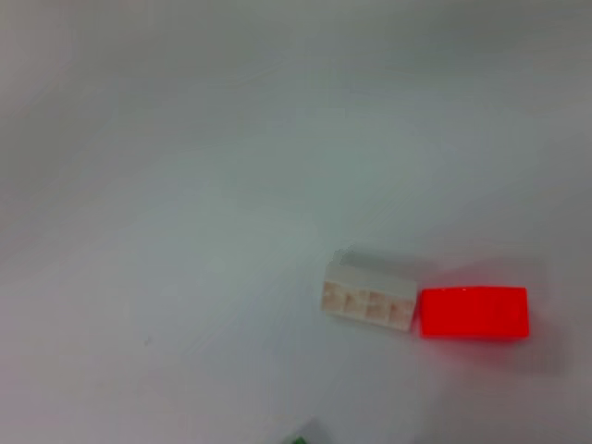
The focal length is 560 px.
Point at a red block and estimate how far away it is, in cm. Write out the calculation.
Position in the image: (465, 312)
Edge pixels: (420, 313), (527, 313)
Apparent size = 527 - 420 = 107 px
True size: about 3.3 cm
Depth = focal length * true size / apparent size = 560 * 3.3 / 107 = 17.3 cm
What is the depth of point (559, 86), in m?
0.220
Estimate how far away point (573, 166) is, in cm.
21.0
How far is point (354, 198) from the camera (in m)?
0.215
